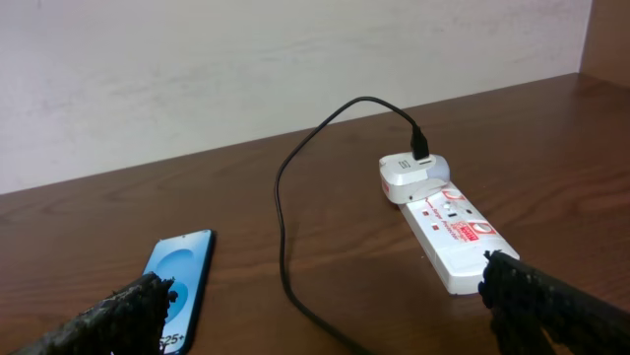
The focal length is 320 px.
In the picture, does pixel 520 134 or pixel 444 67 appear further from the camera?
pixel 444 67

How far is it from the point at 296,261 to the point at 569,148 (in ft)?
1.224

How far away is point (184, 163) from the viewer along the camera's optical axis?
22.82 inches

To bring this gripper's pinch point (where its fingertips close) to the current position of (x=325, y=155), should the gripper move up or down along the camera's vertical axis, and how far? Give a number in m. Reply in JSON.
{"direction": "up", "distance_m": 0.068}

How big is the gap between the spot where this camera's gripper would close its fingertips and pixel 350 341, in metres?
0.181

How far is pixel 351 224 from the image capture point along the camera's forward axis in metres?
0.361

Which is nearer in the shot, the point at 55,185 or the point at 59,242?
the point at 59,242

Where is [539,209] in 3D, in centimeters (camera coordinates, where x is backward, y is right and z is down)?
(-32.5, 23.4, 3.4)

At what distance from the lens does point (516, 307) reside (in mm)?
79

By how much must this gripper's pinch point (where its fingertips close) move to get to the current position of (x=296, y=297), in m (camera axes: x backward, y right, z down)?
(-0.197, -0.014, 0.075)

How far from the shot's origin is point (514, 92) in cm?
57.6

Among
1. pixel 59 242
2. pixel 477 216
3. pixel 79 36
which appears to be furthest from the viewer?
pixel 79 36

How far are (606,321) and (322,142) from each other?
493mm

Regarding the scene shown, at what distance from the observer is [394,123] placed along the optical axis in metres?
0.557

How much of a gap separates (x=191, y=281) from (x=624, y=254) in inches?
15.26

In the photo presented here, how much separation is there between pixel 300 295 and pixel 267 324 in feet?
0.128

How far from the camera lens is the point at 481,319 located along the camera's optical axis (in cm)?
24.1

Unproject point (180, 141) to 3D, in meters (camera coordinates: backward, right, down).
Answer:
(-0.605, -0.249, -0.066)

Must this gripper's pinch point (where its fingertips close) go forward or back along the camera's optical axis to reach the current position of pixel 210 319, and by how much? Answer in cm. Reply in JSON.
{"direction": "forward", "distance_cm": 19.3}

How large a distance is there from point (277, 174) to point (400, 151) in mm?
187

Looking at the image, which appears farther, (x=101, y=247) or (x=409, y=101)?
(x=409, y=101)

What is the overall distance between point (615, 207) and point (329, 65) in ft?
1.403

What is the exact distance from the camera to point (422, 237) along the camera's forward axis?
0.302 m

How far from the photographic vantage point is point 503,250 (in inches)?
10.27

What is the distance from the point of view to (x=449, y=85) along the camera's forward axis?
0.591 metres

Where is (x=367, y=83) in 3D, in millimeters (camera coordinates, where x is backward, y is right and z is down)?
(-578, 101, -168)

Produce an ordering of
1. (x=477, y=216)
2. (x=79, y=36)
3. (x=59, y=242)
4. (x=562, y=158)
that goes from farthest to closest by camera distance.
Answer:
(x=79, y=36) > (x=59, y=242) > (x=562, y=158) > (x=477, y=216)
